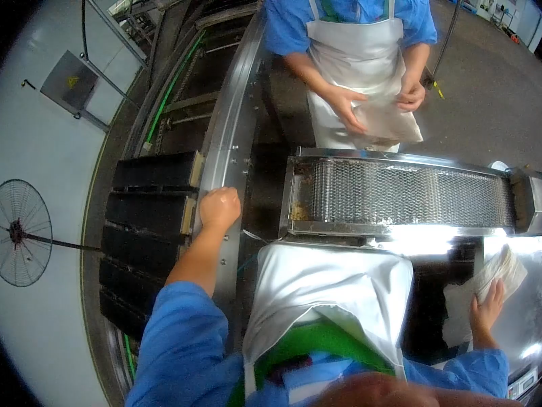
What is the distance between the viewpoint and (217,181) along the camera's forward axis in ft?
1.614

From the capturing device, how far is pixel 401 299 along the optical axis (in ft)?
1.447

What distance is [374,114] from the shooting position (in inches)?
18.80

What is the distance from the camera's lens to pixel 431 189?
0.400 meters

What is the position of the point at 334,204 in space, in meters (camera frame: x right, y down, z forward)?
(0.147, 0.003, 0.465)

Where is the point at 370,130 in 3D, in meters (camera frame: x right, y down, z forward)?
(0.289, -0.214, 0.530)

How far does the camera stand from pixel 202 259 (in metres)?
0.353

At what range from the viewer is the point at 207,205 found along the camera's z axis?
16.32 inches

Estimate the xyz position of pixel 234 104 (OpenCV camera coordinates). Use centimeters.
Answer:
(-10.8, -28.1, 54.0)

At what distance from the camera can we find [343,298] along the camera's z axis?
0.477m

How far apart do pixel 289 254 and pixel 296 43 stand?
2.038 feet

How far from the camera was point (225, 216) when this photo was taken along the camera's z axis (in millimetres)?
428

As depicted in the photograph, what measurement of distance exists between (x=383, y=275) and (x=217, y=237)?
45.4 centimetres

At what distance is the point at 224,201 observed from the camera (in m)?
0.426
